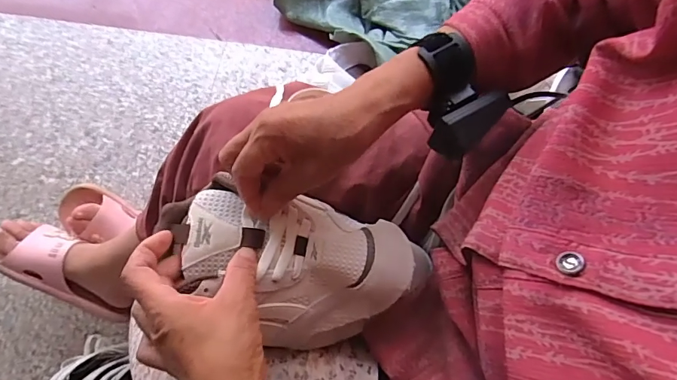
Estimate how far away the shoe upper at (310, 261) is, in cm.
35.1
